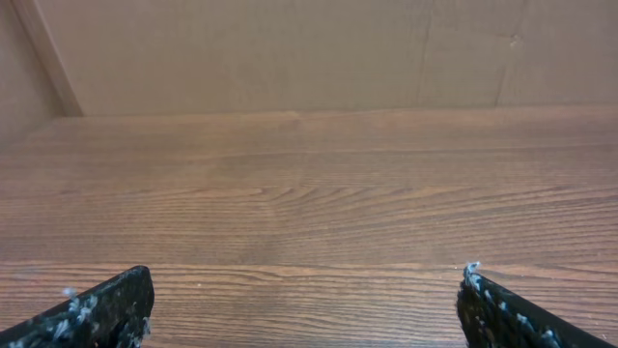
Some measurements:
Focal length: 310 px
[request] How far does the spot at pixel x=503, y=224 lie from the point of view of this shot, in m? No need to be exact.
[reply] The spot at pixel x=503, y=224 sits about 0.33m away.
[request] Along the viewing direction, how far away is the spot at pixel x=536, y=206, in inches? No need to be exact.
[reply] Somewhere near 14in.
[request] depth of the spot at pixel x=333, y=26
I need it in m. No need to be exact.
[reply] Maybe 0.53m.
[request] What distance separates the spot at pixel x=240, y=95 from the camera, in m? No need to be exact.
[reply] Roughly 0.61m.
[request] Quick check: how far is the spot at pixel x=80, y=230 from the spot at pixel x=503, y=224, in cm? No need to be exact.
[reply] 46cm or so.
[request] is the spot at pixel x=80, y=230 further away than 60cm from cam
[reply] No
